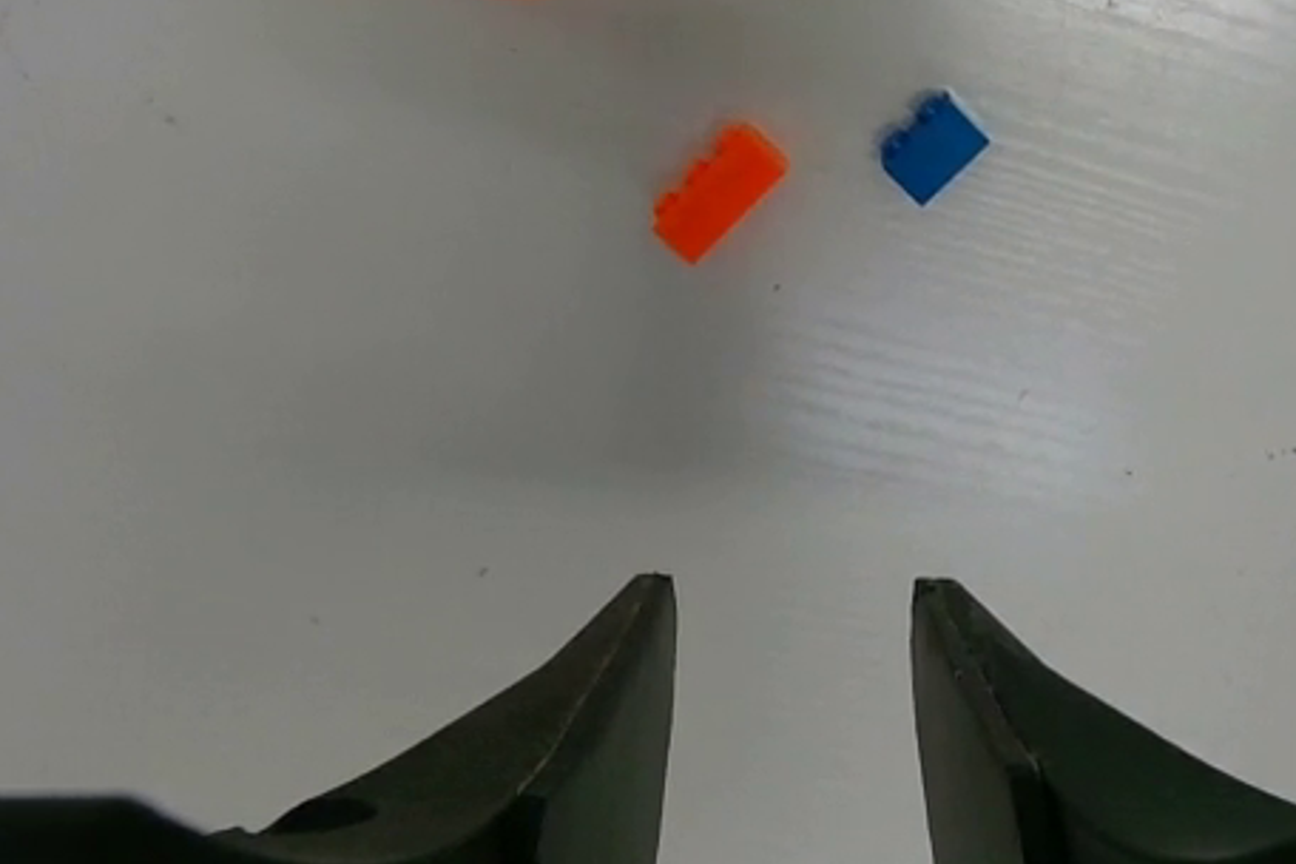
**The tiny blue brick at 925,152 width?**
1.5 cm

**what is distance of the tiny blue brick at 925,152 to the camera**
18.5 cm

